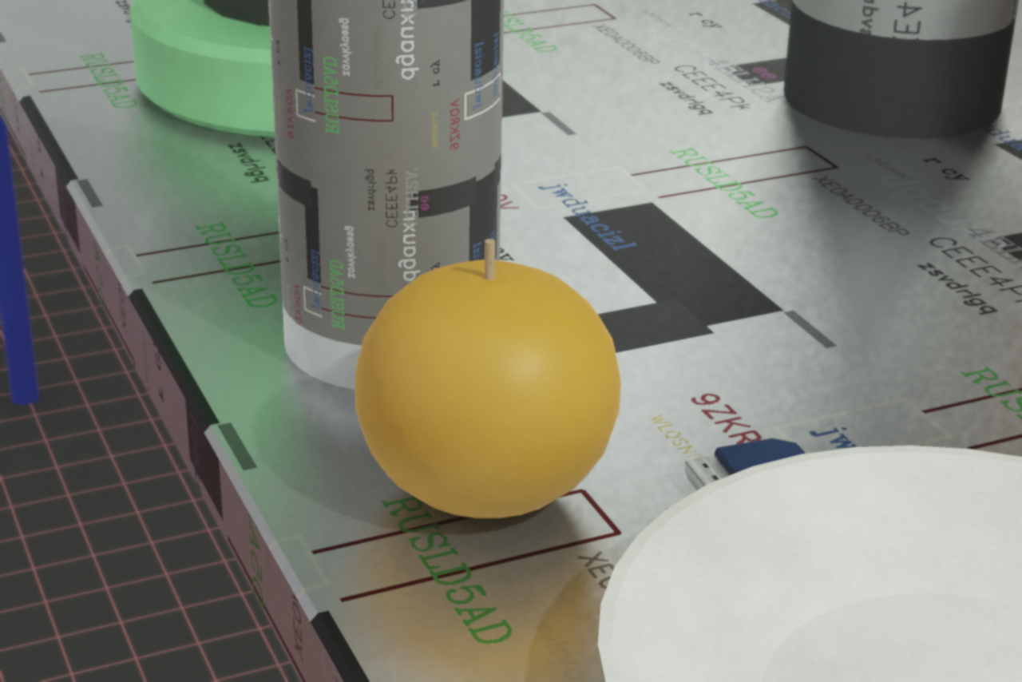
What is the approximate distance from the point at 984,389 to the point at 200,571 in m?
1.204

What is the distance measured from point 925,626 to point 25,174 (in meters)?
2.147

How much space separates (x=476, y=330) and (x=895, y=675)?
0.126 metres

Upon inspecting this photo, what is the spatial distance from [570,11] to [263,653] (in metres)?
0.856

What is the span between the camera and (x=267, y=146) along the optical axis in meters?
0.692

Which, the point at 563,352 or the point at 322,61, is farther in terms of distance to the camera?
the point at 322,61

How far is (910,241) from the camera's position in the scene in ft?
2.062

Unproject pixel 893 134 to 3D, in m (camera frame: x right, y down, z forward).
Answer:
(0.148, -0.080, 0.711)

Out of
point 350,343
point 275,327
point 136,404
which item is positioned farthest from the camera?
point 136,404

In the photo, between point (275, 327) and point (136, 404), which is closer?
point (275, 327)

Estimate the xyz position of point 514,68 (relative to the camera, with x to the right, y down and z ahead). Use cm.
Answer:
(0.2, -11.5, 77.2)

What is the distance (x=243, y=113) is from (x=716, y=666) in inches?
14.05

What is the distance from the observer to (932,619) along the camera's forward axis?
0.434m

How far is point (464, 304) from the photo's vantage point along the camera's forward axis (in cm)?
44.8

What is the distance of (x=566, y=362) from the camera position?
0.445 meters

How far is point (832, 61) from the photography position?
0.710 meters

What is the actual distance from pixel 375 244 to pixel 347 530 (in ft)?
0.279

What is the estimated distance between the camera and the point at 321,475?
0.492 metres

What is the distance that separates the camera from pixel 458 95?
0.496m

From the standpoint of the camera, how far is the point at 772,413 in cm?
52.5

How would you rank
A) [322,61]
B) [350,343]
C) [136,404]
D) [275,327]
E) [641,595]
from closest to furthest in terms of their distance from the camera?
[641,595] < [322,61] < [350,343] < [275,327] < [136,404]

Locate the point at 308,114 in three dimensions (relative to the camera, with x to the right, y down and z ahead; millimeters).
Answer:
(-55, -61, 498)
